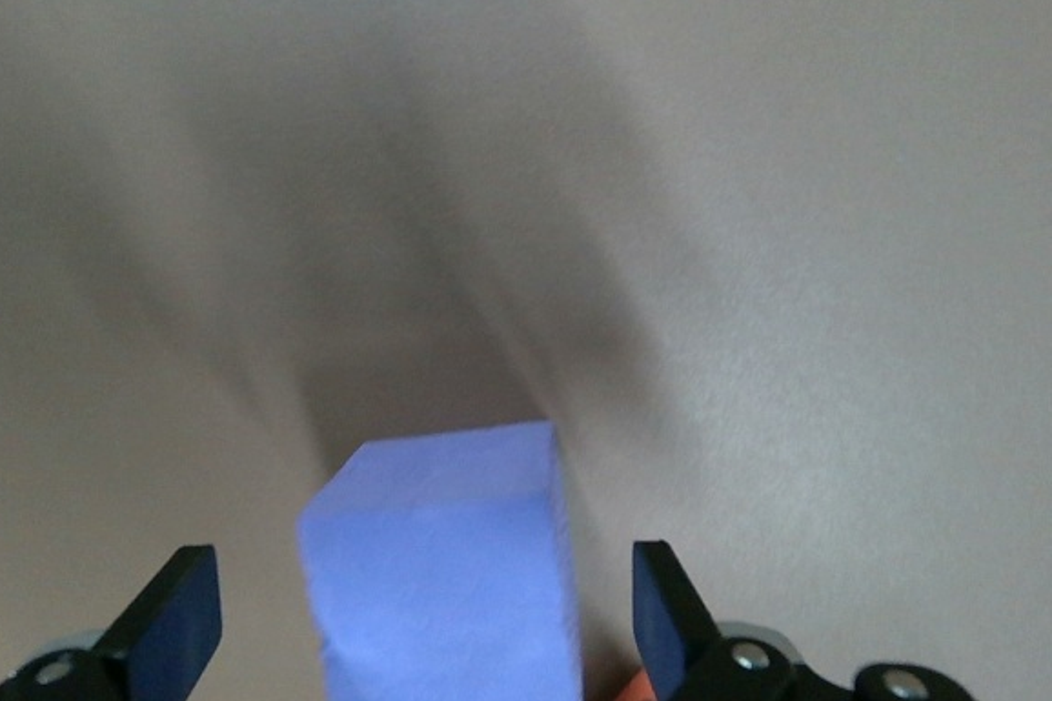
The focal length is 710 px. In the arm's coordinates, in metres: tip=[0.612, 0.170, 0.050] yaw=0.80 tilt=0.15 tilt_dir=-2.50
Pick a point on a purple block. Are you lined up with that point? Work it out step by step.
Purple block: pixel (443, 578)
Spot straight below the gripper: (427, 554)
Offset right in the picture ≈ 0.006 m
Offset up in the picture ≈ 0.000 m
Picture right, in the arm's axes = (cos(yaw), sin(yaw)) = (cos(0.80), sin(0.80)) = (0.697, 0.717)
Picture up, in the arm's axes = (-sin(yaw), cos(yaw)) = (-0.717, 0.697)
Move = offset right * picture right + offset up * picture up = 0.006 * (0.697, 0.717) + 0.000 * (-0.717, 0.697) = (0.004, 0.004) m
Goal = tip + move = (0.612, 0.170) + (0.004, 0.004) = (0.616, 0.174) m
Distance to move = sqrt(0.004^2 + 0.004^2) = 0.006 m
Lined up (within 0.02 m)? 0.006 < 0.02, so yes
